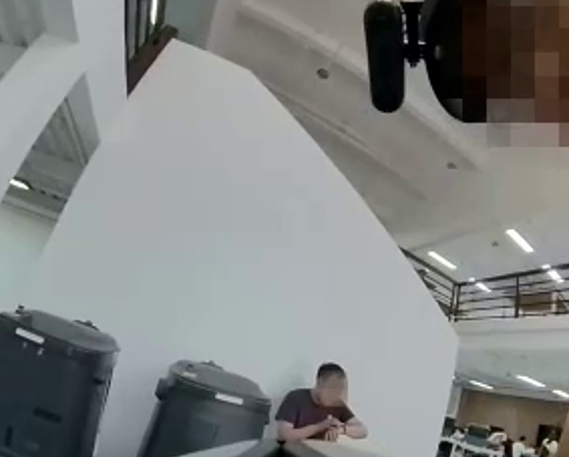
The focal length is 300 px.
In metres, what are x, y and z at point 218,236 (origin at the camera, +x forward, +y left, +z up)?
(2.267, 0.498, -0.053)

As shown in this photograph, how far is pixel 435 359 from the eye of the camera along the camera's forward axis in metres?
2.879

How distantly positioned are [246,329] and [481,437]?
824.5cm

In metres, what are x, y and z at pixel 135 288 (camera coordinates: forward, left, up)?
(1.910, 1.019, -0.385)

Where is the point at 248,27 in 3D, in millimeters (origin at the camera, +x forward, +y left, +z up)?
(5001, 584, 3518)

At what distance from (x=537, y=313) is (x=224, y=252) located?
5.328 m

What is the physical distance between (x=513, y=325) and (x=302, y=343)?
4005 mm

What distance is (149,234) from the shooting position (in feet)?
6.775

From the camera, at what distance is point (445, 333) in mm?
3020

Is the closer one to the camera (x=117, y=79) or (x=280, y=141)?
(x=117, y=79)

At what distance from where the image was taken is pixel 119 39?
170.8 centimetres

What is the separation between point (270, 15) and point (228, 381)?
544.8 cm

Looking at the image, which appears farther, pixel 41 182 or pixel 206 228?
pixel 41 182

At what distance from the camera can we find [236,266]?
7.404 feet

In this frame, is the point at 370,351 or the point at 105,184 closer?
the point at 105,184

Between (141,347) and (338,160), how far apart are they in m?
6.422

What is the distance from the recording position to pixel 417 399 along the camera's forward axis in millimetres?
2669

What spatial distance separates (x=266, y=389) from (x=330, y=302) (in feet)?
2.972

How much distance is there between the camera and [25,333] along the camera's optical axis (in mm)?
924

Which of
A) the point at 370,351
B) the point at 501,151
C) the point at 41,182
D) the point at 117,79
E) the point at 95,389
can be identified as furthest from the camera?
the point at 501,151

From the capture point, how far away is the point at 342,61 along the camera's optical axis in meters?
5.081

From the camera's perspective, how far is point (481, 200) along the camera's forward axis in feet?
21.634

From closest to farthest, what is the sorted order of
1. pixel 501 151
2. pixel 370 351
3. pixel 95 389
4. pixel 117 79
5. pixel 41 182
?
pixel 95 389, pixel 117 79, pixel 370 351, pixel 41 182, pixel 501 151
